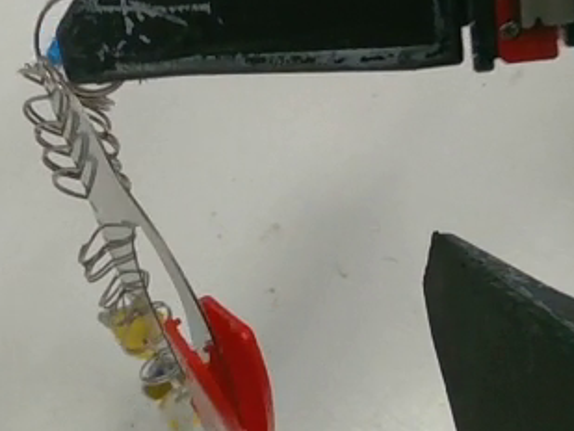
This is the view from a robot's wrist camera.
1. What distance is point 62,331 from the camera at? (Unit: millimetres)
Roughly 408mm from the viewpoint.
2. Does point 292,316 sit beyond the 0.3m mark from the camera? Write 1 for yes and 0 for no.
1
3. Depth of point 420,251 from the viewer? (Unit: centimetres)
44.0cm or so.
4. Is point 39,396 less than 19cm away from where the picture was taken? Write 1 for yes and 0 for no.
0
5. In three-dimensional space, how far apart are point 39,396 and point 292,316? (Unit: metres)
Estimated: 0.144m.
